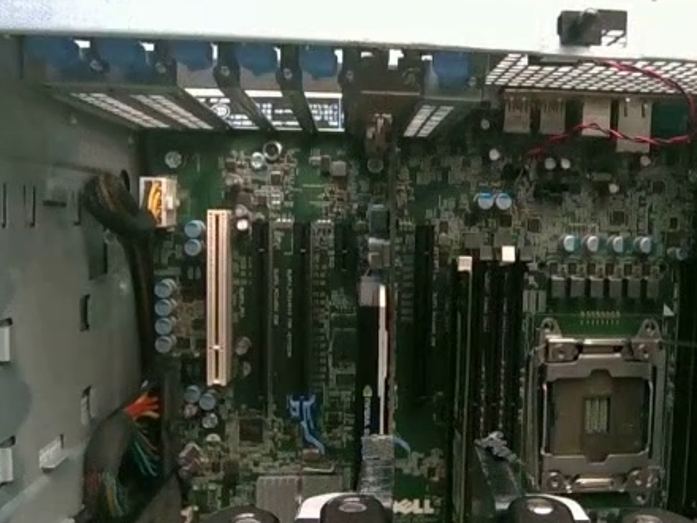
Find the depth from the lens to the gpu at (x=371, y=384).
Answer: 0.25 m.
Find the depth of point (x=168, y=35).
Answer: 0.17 m.
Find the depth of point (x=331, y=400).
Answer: 0.32 m.
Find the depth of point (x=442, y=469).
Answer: 0.33 m.
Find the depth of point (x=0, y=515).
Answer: 0.20 m.
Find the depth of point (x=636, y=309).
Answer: 0.32 m.
